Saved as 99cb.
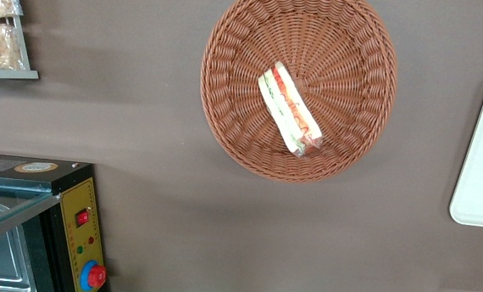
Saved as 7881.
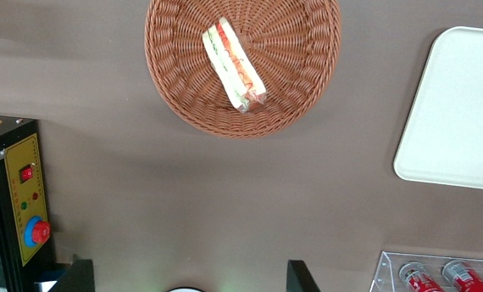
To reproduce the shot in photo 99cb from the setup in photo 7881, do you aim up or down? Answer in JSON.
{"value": "up"}

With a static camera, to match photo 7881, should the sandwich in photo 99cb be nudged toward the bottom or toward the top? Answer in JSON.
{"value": "toward the top"}

